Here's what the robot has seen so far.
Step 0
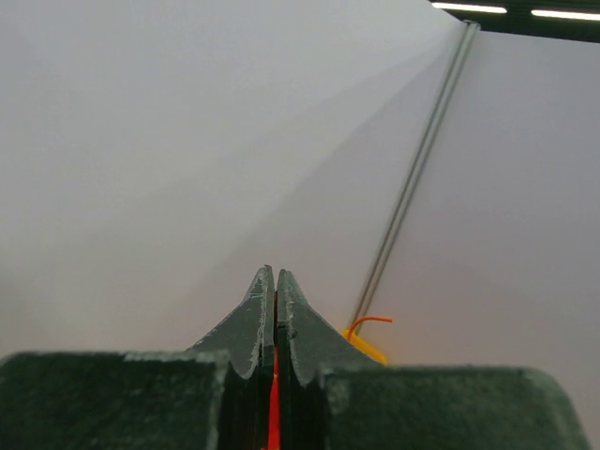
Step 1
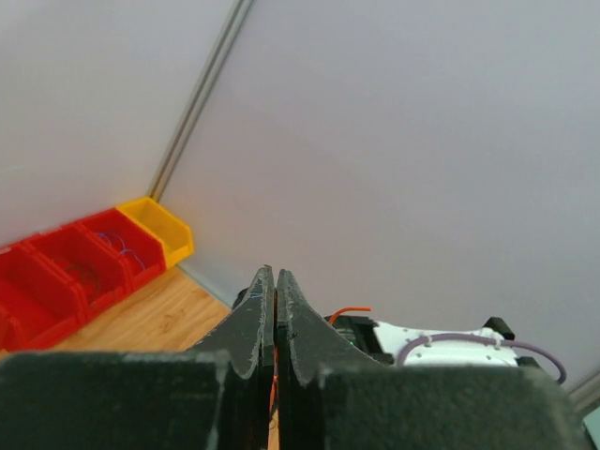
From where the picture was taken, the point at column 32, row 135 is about 57.7 cm away.
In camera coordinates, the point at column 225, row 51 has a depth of 86.3 cm.
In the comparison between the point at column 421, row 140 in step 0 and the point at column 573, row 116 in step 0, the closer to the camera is the point at column 573, row 116 in step 0.
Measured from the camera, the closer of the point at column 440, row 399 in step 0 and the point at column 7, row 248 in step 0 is the point at column 440, row 399 in step 0.
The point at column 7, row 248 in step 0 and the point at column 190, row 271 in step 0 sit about 29.0 cm from each other.
